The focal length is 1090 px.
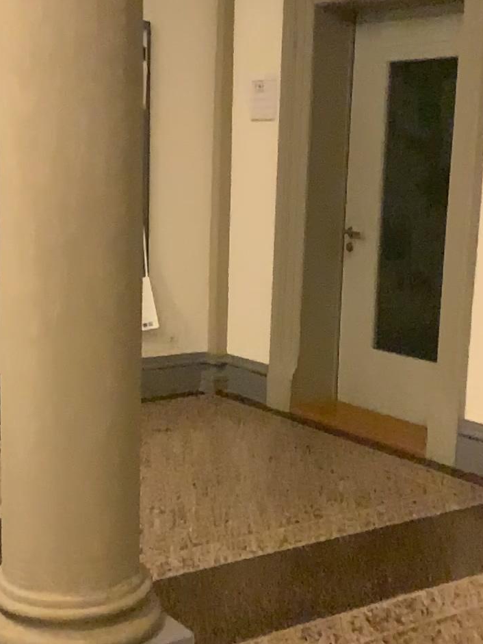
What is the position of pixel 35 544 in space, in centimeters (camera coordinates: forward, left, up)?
(293, 56, -60)

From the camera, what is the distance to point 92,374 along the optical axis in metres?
2.91

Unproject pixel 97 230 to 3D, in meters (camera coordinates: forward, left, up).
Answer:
(2.85, 0.38, 0.24)

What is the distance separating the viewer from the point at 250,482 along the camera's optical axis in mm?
4649

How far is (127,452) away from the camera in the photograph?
3102 millimetres

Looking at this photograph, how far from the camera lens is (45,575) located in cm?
295

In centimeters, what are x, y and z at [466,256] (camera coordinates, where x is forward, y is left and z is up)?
(492, -100, 29)

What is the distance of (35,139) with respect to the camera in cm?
276

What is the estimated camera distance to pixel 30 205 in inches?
110

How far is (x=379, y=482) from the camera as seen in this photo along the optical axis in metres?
4.77

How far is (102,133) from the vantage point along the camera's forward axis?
2824 millimetres

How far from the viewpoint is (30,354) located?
285 cm
